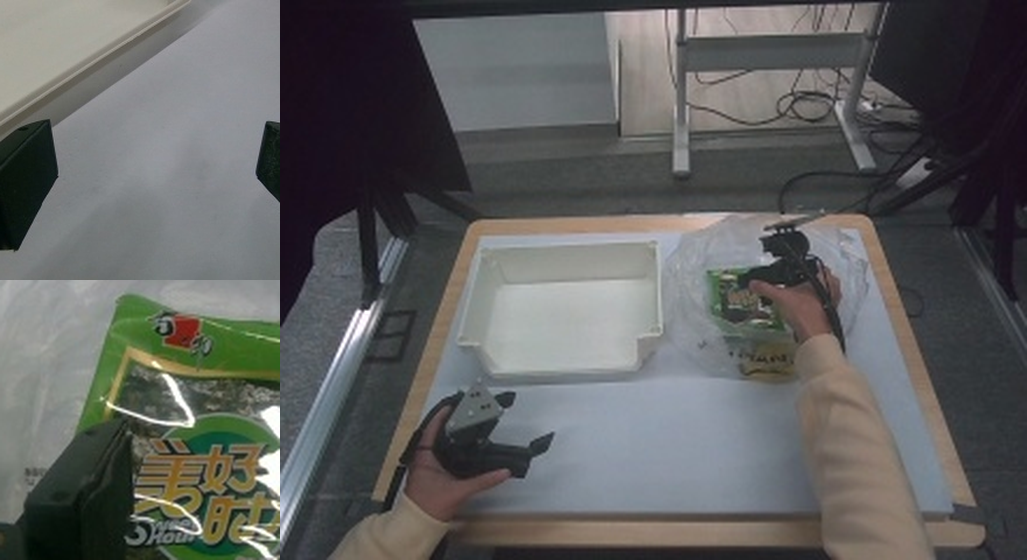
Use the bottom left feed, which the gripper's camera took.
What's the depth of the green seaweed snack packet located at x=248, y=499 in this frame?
13.9 centimeters

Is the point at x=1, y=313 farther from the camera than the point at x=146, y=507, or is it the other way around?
The point at x=1, y=313

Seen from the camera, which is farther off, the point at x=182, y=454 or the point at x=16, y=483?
The point at x=16, y=483

